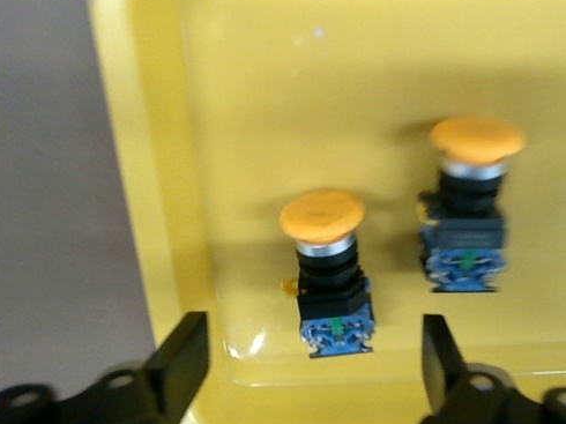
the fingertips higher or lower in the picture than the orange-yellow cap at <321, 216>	lower
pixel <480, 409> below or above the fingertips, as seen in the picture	below
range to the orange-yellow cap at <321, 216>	20 centimetres
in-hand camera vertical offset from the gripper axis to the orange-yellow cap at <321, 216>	3 centimetres up
